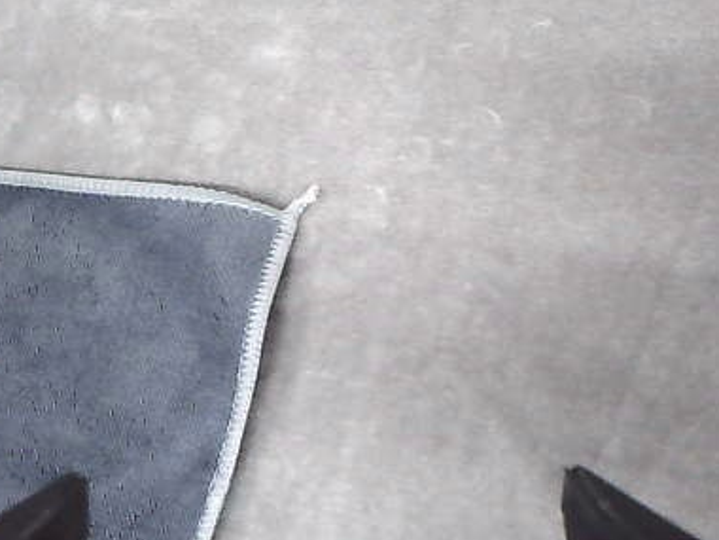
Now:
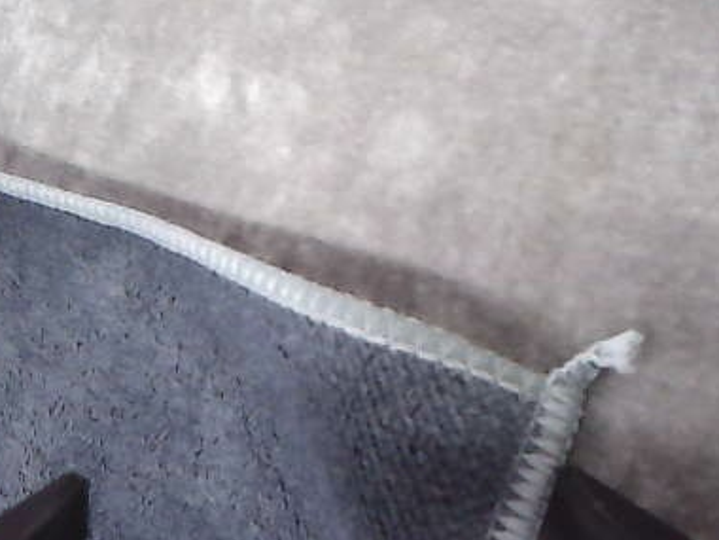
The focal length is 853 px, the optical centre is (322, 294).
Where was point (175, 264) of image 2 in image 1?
[74, 200]
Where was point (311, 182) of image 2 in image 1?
[157, 152]
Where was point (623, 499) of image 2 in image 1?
on the gripper
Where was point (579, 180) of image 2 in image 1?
[290, 136]
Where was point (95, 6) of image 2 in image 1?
out of view
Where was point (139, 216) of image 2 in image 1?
[49, 176]
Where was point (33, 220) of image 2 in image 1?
out of view
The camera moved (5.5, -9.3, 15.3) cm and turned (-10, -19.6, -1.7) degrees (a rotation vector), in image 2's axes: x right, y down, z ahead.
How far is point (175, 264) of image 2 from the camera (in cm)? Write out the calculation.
Same point in image 1: (74, 200)
Lens distortion: small
With the camera's turn undone = (74, 200) rotated by (10, 19.6, 1.7) degrees = (375, 47)
Shift in y = 47 − 264 = -217 px
Pixels from centre = 47 − 294 = -247 px
Depth = (focal length × move down − pixels from centre × move ahead) / shift = (853 × (-9.3) − (-247) × 15.3) / (-217) = (-7932.9 − (-3779.1)) / (-217) = -4153.8 / (-217) = 19.1 cm
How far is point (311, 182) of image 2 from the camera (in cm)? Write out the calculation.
Same point in image 1: (157, 152)
Lens distortion: small
With the camera's turn undone = (157, 152) rotated by (10, 19.6, 1.7) degrees = (459, -8)
Shift in y = -8 − 182 = -190 px
Pixels from centre = -8 − 294 = -302 px
Depth = (focal length × move down − pixels from centre × move ahead) / shift = (853 × (-9.3) − (-302) × 15.3) / (-190) = (-7932.9 − (-4620.6)) / (-190) = -3312.3 / (-190) = 17.4 cm
